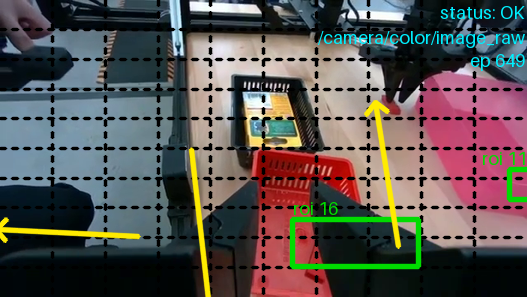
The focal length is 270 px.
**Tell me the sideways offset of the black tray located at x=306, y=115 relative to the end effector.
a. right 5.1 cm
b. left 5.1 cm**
a. right 5.1 cm

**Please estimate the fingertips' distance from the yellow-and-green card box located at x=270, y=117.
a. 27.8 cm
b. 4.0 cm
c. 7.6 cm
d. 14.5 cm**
a. 27.8 cm

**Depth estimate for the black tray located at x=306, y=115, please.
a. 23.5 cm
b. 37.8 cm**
b. 37.8 cm

